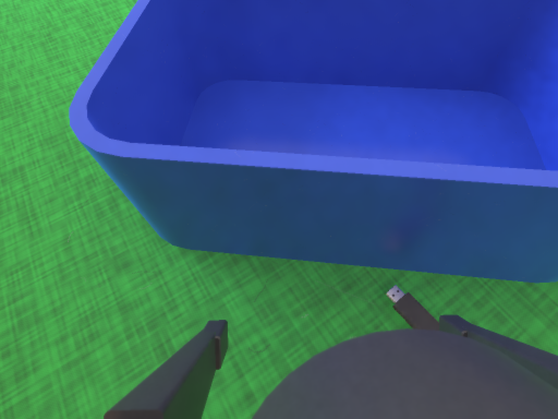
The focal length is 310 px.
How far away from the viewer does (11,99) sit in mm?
269

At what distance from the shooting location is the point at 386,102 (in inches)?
9.75

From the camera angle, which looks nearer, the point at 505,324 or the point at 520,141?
the point at 505,324

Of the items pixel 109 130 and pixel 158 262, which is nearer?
pixel 109 130

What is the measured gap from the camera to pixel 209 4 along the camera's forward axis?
0.708 feet

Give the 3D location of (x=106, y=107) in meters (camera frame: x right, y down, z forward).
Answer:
(-0.082, -0.048, 0.146)

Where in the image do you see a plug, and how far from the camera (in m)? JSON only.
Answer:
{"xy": [412, 310], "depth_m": 0.162}

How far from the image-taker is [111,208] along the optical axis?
20.8cm

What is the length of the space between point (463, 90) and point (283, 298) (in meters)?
0.223

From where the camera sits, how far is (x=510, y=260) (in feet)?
0.499

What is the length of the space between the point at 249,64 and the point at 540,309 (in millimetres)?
255

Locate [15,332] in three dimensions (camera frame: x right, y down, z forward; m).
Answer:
(-0.145, 0.067, 0.169)

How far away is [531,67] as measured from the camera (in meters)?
0.220

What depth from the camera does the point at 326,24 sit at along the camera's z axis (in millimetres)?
220

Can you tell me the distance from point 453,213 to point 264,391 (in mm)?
120

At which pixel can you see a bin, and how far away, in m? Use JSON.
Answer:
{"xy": [342, 106], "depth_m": 0.247}

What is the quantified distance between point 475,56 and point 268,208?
20.8 centimetres

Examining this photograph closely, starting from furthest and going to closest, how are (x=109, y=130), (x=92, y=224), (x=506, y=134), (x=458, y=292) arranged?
(x=506, y=134) → (x=92, y=224) → (x=458, y=292) → (x=109, y=130)

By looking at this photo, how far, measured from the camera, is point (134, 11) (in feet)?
0.556
